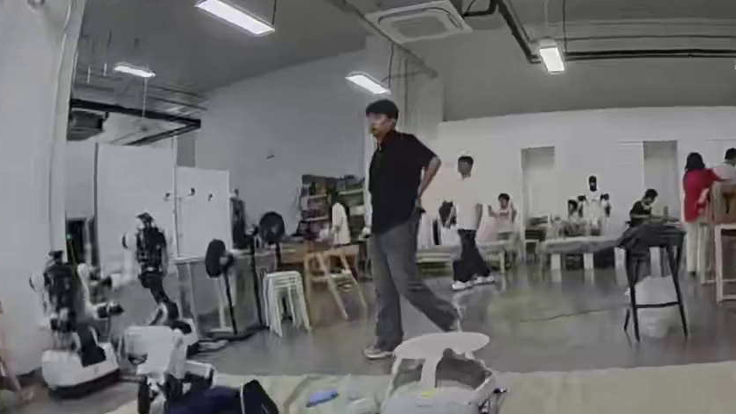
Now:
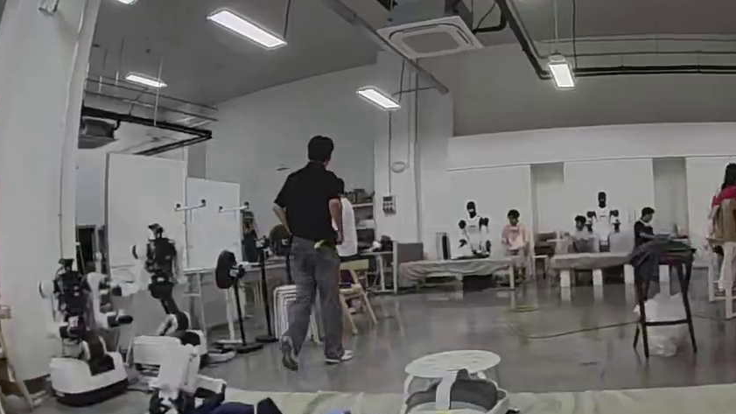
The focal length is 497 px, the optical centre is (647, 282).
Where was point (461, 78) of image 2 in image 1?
[450, 62]
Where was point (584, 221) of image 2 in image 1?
[575, 205]
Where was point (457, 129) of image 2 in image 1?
[446, 114]
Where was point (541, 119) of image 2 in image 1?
[531, 103]
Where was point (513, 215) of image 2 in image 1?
[503, 199]
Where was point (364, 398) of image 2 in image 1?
[351, 380]
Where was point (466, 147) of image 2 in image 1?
[456, 132]
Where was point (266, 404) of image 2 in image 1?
[252, 387]
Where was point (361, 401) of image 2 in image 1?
[348, 382]
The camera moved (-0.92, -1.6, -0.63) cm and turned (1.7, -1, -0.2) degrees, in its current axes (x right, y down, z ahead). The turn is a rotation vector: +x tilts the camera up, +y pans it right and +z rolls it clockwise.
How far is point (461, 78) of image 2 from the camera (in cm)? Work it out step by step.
Match in image 1: (450, 62)
Lens distortion: too large to triangulate
Depth ~ 692.5 cm
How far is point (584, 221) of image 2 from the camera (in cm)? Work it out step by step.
Match in image 1: (575, 205)
Lens distortion: small
Without the rotation = (575, 205) rotated by (-1.7, 1, 0.2) degrees = (584, 220)
Shift in y = 220 - 221 = -1 px, too small to triangulate
Depth ~ 676.7 cm
